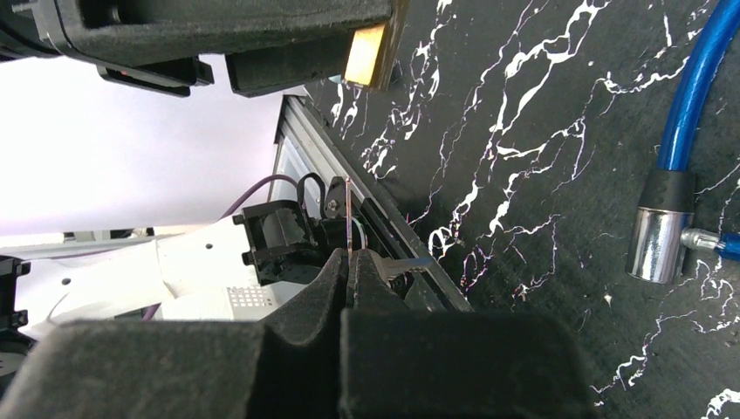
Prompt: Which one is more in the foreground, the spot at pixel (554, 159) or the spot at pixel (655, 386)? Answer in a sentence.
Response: Checking the spot at pixel (554, 159) against the spot at pixel (655, 386), the one with less depth is the spot at pixel (655, 386).

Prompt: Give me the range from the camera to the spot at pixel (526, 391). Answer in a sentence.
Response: In this image, the depth of the spot at pixel (526, 391) is roughly 29 millimeters.

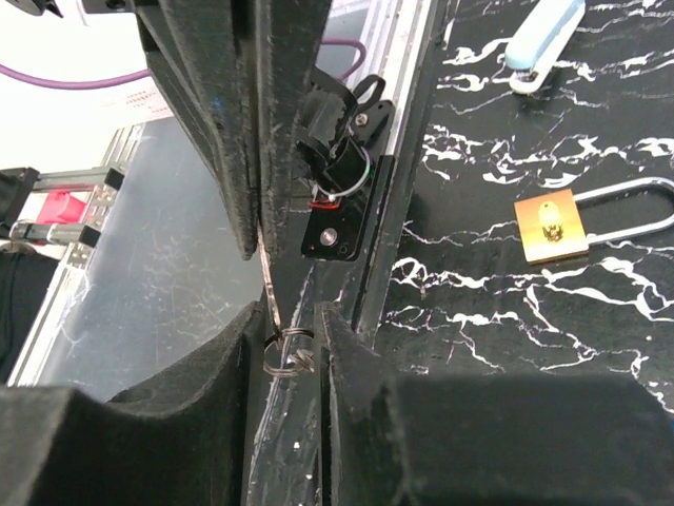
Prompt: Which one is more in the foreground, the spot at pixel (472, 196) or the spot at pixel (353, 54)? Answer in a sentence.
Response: Checking the spot at pixel (472, 196) against the spot at pixel (353, 54), the one with less depth is the spot at pixel (472, 196).

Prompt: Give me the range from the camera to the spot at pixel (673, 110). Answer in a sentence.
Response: In this image, the depth of the spot at pixel (673, 110) is roughly 385 millimeters.

